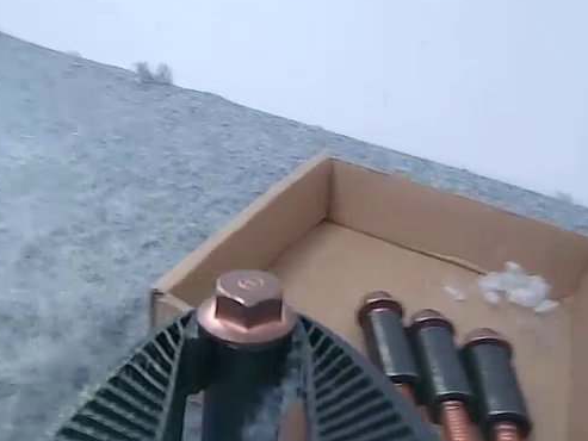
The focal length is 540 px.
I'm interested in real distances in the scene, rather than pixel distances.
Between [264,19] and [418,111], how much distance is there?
138 mm

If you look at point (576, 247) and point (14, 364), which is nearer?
point (14, 364)

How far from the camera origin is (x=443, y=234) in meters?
0.27

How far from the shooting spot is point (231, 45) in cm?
43.5

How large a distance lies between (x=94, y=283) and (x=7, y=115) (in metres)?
0.21

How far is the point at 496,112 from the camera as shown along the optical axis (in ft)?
1.21

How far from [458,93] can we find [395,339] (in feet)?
0.74

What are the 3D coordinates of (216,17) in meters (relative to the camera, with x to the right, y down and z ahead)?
(-0.062, -0.164, 0.430)

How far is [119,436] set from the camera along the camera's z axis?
84 mm

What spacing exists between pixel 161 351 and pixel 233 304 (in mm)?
17

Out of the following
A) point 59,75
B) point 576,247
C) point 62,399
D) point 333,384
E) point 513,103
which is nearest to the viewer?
point 333,384

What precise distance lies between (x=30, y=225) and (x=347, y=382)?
0.23 metres

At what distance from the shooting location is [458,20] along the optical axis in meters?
0.35

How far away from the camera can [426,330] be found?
8.29 inches

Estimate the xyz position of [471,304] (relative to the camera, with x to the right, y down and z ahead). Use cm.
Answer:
(8.2, 3.9, 25.1)

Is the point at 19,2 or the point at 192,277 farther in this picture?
the point at 19,2

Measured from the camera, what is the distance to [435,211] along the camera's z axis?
0.887 feet

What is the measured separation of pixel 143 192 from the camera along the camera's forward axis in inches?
12.34

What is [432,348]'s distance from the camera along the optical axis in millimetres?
202

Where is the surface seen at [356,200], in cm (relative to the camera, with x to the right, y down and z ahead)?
(3.3, -1.1, 28.7)

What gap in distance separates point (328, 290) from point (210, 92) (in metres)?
0.27

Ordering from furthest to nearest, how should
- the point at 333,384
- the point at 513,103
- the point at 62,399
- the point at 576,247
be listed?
1. the point at 513,103
2. the point at 576,247
3. the point at 62,399
4. the point at 333,384

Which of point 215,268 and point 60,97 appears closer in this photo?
point 215,268
